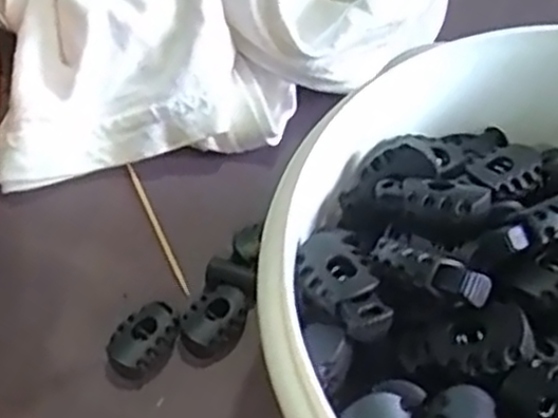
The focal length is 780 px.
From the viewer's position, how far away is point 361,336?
17.6 cm

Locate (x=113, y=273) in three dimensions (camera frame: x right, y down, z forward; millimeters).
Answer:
(-55, 22, 263)

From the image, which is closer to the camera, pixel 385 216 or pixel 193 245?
pixel 385 216

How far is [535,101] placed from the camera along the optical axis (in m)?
0.240

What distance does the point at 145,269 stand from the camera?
10.38 inches

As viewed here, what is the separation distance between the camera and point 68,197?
0.933ft

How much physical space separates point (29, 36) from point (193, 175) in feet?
0.263

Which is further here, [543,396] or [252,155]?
[252,155]

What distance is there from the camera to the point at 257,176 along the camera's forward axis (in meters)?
0.289

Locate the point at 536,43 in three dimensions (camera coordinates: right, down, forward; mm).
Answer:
(74, -47, 222)

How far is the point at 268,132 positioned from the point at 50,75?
0.270 ft

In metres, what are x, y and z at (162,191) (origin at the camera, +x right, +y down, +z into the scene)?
(-0.042, -0.006, 0.282)

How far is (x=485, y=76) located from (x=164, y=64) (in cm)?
11.6

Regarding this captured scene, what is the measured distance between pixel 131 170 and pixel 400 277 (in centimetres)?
13.7

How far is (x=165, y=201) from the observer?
0.914 feet

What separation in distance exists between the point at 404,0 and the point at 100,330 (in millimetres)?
160

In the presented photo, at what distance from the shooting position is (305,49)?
0.281 meters

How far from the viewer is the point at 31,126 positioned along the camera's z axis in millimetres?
273

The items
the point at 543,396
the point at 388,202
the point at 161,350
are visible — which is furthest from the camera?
the point at 161,350

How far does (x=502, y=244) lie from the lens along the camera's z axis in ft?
0.611

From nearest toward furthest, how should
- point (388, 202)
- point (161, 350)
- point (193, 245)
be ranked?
1. point (388, 202)
2. point (161, 350)
3. point (193, 245)

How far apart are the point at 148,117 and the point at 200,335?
0.084m

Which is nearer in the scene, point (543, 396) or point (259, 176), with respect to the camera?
point (543, 396)
